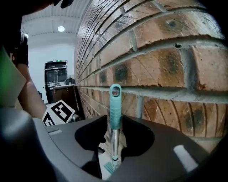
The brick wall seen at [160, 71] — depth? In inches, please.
2.1 in.
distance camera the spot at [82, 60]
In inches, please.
16.0 in.
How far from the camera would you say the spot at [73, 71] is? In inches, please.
138.3 in.
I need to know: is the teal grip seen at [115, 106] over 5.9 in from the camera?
Nope.
